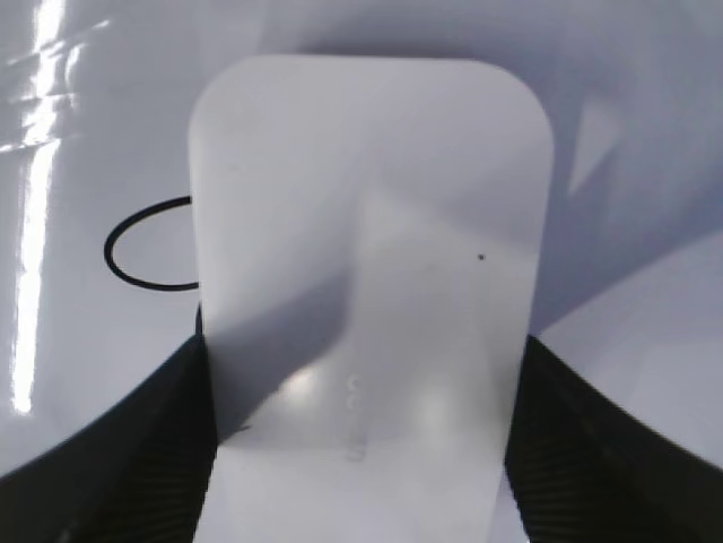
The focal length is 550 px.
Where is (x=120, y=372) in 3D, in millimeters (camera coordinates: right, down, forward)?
(-75, 38, 173)

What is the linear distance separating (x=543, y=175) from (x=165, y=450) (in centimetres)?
7.7

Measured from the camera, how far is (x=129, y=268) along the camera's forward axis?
6.07 inches

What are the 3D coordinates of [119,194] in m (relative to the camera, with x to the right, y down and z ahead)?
(-0.064, -0.015, 0.145)

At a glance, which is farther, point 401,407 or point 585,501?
point 401,407

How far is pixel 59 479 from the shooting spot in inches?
2.77

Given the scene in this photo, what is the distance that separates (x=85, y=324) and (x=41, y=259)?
2.3 cm

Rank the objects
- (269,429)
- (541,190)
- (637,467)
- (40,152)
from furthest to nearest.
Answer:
(40,152)
(269,429)
(541,190)
(637,467)

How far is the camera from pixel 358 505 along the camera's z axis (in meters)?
0.13

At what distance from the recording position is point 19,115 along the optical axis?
0.14m

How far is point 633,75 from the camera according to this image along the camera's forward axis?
0.12 meters

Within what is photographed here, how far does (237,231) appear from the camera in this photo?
10.3cm

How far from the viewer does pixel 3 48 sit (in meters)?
0.13

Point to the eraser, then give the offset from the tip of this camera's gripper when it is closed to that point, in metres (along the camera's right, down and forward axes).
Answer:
(367, 260), offset (0.002, -0.024, -0.018)

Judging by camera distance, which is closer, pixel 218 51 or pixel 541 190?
pixel 541 190

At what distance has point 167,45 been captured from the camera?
4.97 inches

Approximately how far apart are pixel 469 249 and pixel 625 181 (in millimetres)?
48
